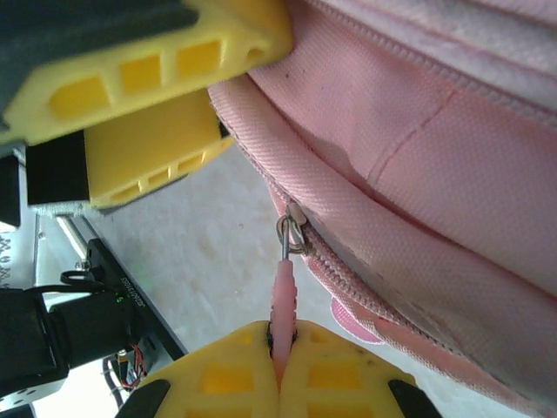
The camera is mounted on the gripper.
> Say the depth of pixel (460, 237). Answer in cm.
The camera is 6.9 cm from pixel (460, 237).
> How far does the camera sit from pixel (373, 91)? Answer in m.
Somewhere near 0.074 m.
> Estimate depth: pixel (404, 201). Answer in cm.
Its depth is about 7.3 cm.
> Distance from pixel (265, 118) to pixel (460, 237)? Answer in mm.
About 53 mm apart.
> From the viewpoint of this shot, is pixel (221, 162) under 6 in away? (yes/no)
No
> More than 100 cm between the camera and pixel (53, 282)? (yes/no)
No
